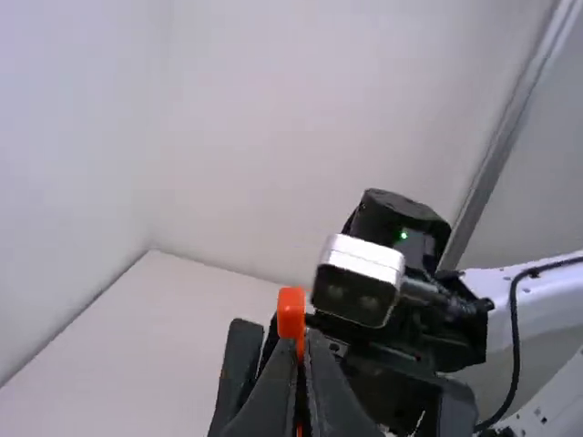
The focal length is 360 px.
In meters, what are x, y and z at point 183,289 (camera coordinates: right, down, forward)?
(-0.284, 0.164, 0.869)

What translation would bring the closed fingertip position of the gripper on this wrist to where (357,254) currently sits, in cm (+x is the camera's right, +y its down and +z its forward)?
(2.8, -1.8, 8.1)

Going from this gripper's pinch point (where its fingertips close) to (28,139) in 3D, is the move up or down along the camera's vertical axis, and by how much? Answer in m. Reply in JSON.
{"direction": "up", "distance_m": 0.147}

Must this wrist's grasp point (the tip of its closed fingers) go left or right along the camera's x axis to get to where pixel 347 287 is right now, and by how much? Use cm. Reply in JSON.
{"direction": "right", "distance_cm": 2.3}

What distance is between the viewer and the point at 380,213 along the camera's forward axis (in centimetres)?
25.6

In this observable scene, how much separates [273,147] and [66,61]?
1.481ft

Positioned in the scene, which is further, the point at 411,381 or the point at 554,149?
the point at 554,149

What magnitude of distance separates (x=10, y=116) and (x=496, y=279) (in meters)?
0.583

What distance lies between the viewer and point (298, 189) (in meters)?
0.898

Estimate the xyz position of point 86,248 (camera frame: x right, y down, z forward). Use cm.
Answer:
(-41.6, 5.1, 69.1)

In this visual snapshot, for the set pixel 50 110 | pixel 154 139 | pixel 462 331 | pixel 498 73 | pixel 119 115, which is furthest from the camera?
pixel 154 139

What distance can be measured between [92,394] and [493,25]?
101.7 centimetres

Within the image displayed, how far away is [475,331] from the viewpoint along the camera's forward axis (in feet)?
0.911

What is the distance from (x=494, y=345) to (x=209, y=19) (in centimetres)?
80.2

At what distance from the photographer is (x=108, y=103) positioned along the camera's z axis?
2.072 feet

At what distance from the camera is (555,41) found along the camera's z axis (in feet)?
2.291

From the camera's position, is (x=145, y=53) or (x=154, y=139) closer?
(x=145, y=53)

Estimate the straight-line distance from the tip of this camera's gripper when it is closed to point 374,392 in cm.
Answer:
13.2

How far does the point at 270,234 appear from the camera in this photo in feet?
3.121

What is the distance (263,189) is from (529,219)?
659mm

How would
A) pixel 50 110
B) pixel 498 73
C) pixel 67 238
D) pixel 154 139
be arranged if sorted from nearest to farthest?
pixel 50 110
pixel 67 238
pixel 498 73
pixel 154 139

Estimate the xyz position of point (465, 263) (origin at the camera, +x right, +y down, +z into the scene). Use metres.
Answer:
(0.428, 0.107, 0.914)

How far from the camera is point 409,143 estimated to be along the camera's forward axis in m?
0.833

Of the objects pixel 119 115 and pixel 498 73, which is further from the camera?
pixel 498 73

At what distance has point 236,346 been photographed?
0.190 metres

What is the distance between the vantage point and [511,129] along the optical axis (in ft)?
2.550

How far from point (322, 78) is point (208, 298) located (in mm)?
579
